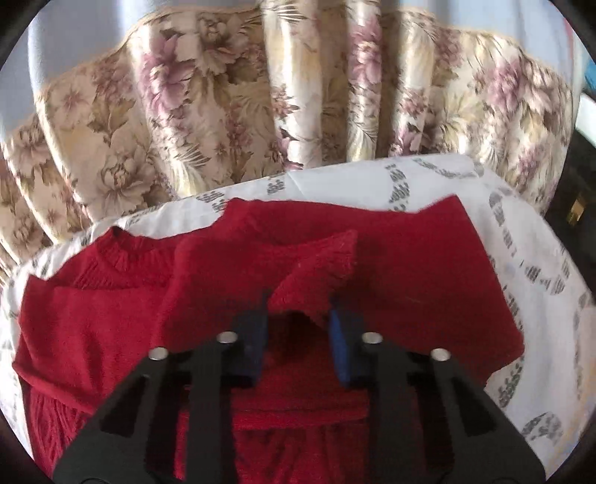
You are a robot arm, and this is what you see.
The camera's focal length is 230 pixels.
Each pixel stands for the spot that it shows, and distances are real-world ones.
How far do you reckon the spot at pixel (368, 369) is from the spot at pixel (134, 152)? Round it. Answer in a sentence.
Answer:
The spot at pixel (368, 369) and the spot at pixel (134, 152) sit about 48 centimetres from each other.
How far do you reckon the spot at pixel (428, 178) is from the spot at pixel (460, 121)? Round it. Answer in a sentence.
Answer:
The spot at pixel (428, 178) and the spot at pixel (460, 121) sit about 25 centimetres from each other.
How far do you reckon the spot at pixel (259, 116) is from the spot at pixel (243, 186)? Round it. Answer in a sentence.
Answer:
The spot at pixel (259, 116) and the spot at pixel (243, 186) sit about 23 centimetres from each other.
how far away is the spot at pixel (460, 121) from the camera in this shot
Round it. Answer in a sentence.
Answer:
From where the picture was taken, the spot at pixel (460, 121) is about 34 centimetres away.
Check: the spot at pixel (231, 105) nearer than 46 centimetres to camera? Answer yes or no.
Answer:
yes
Could you estimate how far the spot at pixel (134, 152) is from the camera? Round it. Answer in a sentence.
Answer:
In camera coordinates, the spot at pixel (134, 152) has a depth of 34 centimetres.
